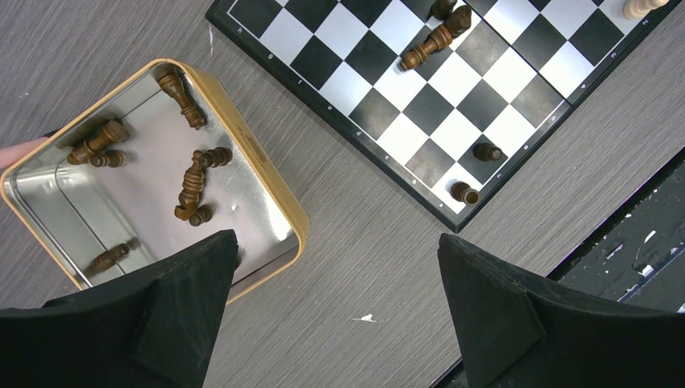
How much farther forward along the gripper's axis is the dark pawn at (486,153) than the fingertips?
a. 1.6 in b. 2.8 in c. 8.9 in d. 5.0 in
d.
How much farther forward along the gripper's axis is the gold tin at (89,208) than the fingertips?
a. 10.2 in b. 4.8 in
b.
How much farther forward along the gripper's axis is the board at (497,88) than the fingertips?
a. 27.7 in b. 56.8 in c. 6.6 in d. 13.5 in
c.
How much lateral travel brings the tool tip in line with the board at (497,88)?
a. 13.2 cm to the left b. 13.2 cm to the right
b.
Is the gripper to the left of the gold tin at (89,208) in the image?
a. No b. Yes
a.
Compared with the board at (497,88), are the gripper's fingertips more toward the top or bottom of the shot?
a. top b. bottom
b.
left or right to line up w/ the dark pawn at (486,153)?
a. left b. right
b.
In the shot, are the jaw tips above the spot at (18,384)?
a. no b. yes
b.
